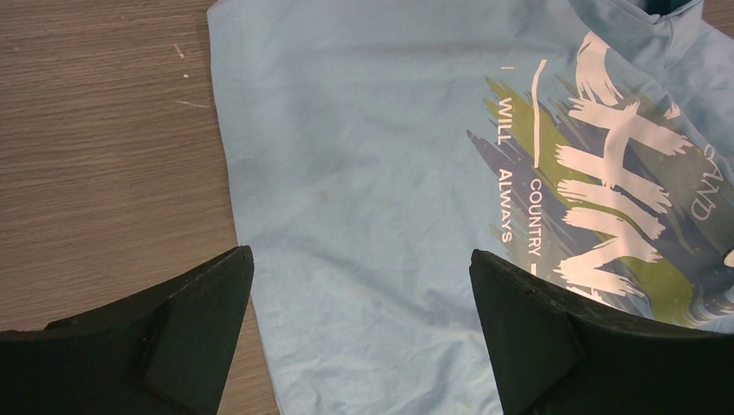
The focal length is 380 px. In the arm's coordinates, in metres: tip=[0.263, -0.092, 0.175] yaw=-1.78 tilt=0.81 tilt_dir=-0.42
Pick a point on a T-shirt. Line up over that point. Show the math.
T-shirt: at (505, 127)
Spot straight below the gripper: (320, 214)
Gap right in the picture ≈ 0.164 m
Gap up in the picture ≈ 0.075 m
Picture right, in the arm's axes = (cos(yaw), sin(yaw)) = (cos(-1.78), sin(-1.78)) = (-0.208, -0.978)
Picture up, in the arm's axes = (-sin(yaw), cos(yaw)) = (0.978, -0.208)
Move = gap right × picture right + gap up × picture up = 0.164 × (-0.208, -0.978) + 0.075 × (0.978, -0.208) = (0.039, -0.176) m
New position = tip + move = (0.263, -0.092) + (0.039, -0.176) = (0.302, -0.268) m
Length of the move = √(0.039² + (-0.176)²) = 0.180 m
Already lined up (within 0.02 m)? 0.180 ≥ 0.02, so no
